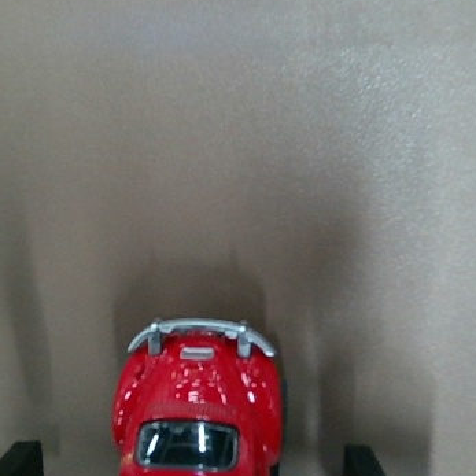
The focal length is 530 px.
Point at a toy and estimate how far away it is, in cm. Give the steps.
Location: (198, 398)
Endpoints: (121, 456), (279, 456)
Apparent span = 279 - 121 = 158 px
Real span ≈ 3.9 cm
Distance from the camera = focal length · real span / apparent span = 530 · 3.9 / 158 = 13.1 cm
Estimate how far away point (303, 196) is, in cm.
14.0
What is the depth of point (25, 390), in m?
0.157
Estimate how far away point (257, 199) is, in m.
0.141
